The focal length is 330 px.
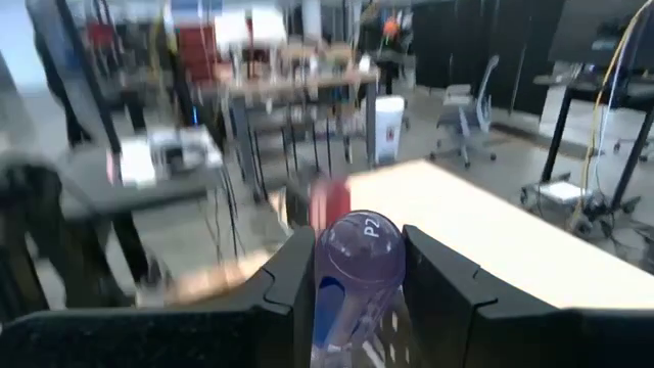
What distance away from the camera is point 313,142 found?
3.08m

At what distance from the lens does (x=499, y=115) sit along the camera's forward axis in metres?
3.50

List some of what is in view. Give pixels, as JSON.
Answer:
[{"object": "clear blue-handled screwdriver", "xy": [357, 260]}]

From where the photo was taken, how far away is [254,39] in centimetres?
228.2

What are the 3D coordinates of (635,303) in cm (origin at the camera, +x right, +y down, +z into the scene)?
(69.0, 26.9, 74.3)

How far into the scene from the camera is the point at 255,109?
2678 millimetres

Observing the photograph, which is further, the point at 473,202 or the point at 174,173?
the point at 473,202

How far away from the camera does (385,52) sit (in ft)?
12.79

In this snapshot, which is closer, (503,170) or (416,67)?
(503,170)

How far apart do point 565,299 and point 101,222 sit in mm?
1156

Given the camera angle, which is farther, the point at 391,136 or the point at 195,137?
the point at 391,136

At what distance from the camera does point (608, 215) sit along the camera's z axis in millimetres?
1920

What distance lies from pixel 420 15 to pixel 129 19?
298.1 centimetres

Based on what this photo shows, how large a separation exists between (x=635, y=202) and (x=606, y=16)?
118.0 centimetres

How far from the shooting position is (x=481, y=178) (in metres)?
2.52

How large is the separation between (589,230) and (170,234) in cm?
268.5

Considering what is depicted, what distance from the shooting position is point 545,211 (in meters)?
2.08

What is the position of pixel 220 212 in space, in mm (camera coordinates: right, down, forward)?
(-901, 216, 2636)
